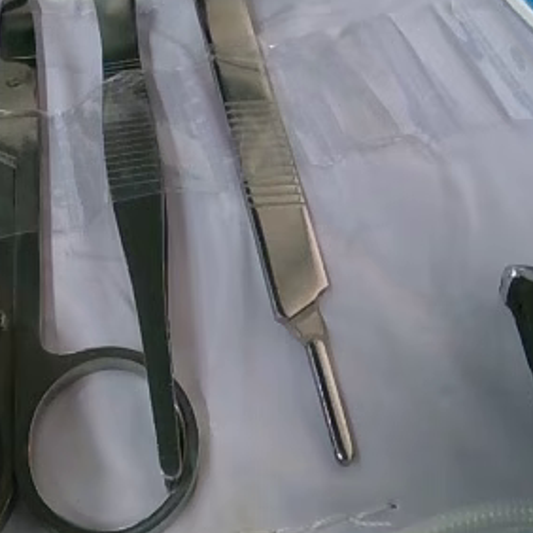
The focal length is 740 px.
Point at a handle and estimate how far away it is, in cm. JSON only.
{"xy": [320, 358], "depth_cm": 10.0}
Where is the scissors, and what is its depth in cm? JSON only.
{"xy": [25, 377], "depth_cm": 9.9}
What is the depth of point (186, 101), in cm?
13.2
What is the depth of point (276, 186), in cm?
11.8
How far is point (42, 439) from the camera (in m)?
0.095
